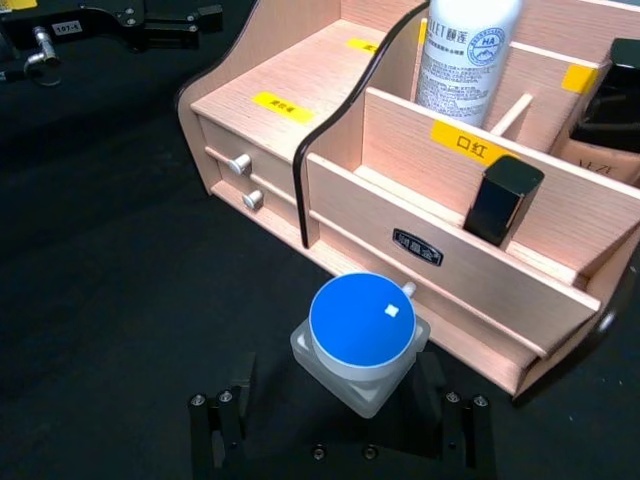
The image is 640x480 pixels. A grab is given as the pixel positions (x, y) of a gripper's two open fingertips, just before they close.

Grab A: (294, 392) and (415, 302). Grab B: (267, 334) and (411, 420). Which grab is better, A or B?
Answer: B

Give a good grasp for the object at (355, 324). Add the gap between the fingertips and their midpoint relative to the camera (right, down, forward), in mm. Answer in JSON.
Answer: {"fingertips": [[309, 302], [419, 391]], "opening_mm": 79, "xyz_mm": [24, 58, 220]}

